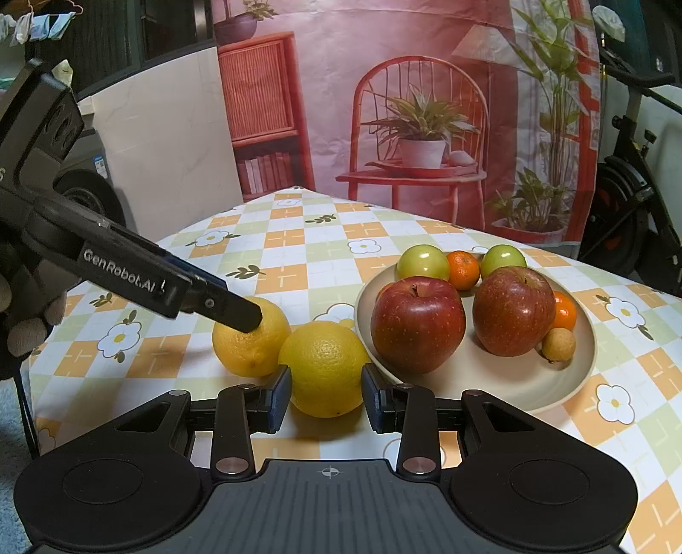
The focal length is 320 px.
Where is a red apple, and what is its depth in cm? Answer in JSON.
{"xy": [417, 326], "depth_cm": 17.4}
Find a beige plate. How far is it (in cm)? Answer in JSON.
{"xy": [527, 382], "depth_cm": 18.5}
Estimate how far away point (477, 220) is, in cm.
92.4
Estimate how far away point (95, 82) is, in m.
0.878
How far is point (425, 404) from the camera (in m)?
0.085
